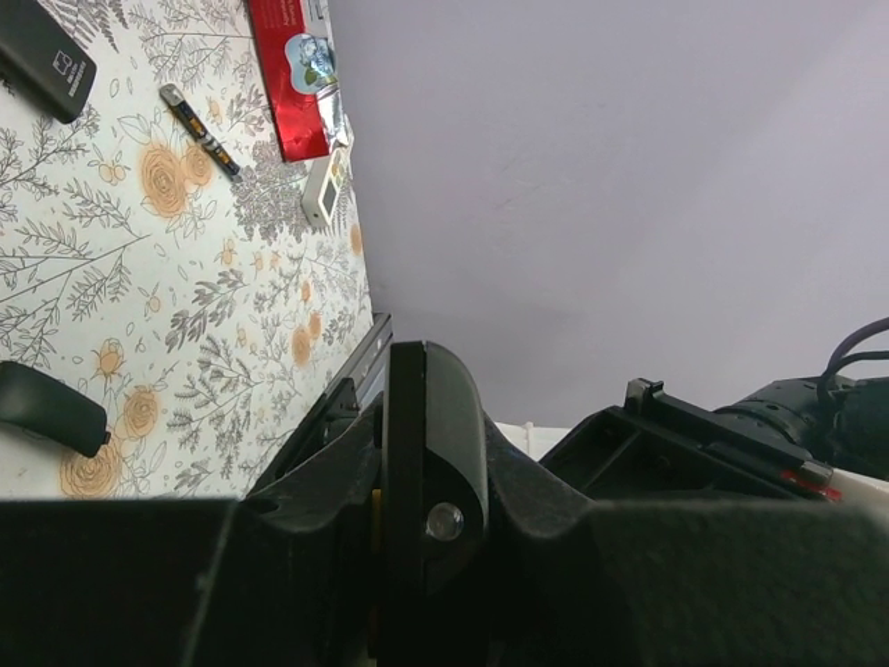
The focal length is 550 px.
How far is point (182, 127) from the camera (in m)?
0.354
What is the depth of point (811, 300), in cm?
70.4
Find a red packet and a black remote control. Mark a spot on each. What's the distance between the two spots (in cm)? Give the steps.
Red packet: pixel (297, 63), depth ≈ 46.0 cm
Black remote control: pixel (45, 66), depth ≈ 23.7 cm
Offset in the image plane ≈ 12.7 cm
Depth offset = 46.0 - 23.7 = 22.3 cm
Distance = √(offset in the image plane² + depth offset²) = √(12.7² + 22.3²) = 25.7 cm
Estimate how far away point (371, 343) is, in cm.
74.1
